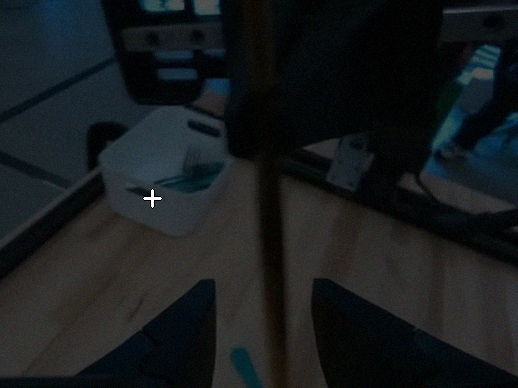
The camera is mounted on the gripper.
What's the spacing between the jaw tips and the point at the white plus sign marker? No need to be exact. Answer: 44 cm
